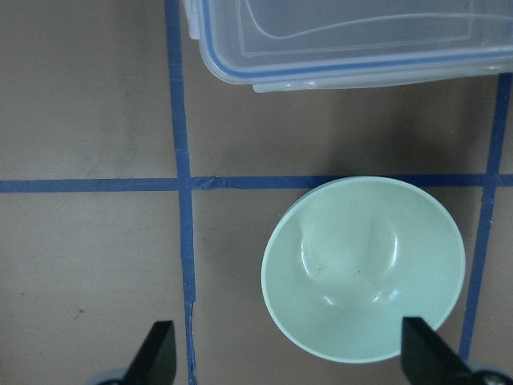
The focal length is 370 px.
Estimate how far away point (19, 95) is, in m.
0.271
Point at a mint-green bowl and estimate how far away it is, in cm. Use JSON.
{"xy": [365, 253], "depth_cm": 29.8}
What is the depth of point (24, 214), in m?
0.294
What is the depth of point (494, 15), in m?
0.189
